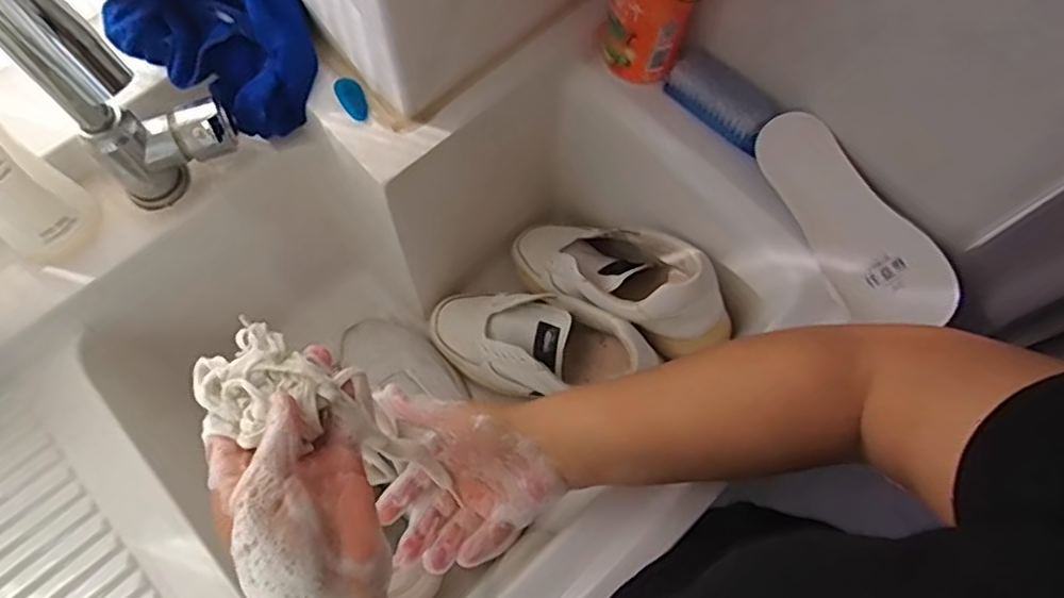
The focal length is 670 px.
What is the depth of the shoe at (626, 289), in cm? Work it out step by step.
Edges: (525, 230), (731, 336)
True size across the line of sight ~ 21.2 cm
Size in pixels = sqrt((731 - 525)**2 + (336 - 230)**2) = 232 px
Depth = focal length * true size / size in pixels = 670 * 21.2 / 232 = 61.2 cm
